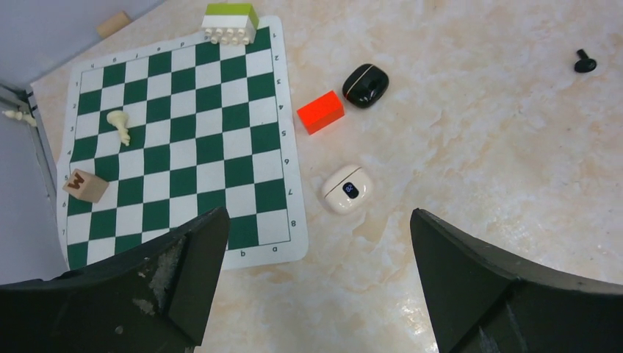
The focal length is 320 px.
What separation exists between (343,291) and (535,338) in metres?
0.286

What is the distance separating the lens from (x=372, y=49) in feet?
1.331

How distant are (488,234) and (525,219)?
0.040 metres

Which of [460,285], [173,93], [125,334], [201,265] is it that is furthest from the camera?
[173,93]

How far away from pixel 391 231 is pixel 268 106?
0.216m

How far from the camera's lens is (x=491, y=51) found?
37.7cm

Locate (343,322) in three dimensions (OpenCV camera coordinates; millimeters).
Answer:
(28, 150, 325)

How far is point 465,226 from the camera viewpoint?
1.081ft

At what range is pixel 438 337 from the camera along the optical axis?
11.3cm

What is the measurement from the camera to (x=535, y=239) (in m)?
0.315

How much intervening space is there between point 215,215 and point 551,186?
1.132 ft

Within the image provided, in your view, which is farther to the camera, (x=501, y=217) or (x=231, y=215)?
(x=231, y=215)

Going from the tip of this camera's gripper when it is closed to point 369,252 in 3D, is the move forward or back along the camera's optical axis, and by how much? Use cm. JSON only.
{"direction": "forward", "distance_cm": 19.0}

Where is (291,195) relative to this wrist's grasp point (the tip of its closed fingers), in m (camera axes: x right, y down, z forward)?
(-0.029, 0.002, 0.220)

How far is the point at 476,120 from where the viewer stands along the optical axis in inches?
14.08

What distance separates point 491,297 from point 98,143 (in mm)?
506

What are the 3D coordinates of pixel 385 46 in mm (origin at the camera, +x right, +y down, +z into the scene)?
(88, -165, 403)

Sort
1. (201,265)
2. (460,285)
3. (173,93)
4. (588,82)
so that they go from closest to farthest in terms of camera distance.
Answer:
1. (460,285)
2. (201,265)
3. (588,82)
4. (173,93)

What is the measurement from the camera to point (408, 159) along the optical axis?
0.359 metres

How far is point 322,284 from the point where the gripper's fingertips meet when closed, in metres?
0.212

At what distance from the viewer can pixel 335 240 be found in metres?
0.348

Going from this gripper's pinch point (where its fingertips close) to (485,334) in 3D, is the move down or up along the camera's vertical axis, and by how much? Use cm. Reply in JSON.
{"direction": "down", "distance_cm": 2.1}

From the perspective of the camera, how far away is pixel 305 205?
14.35 inches

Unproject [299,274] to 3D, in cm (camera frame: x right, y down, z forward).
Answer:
(-1.9, 10.7, 34.5)

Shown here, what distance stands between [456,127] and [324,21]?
0.741 ft

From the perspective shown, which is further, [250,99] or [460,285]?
[250,99]

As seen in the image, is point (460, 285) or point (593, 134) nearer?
point (460, 285)
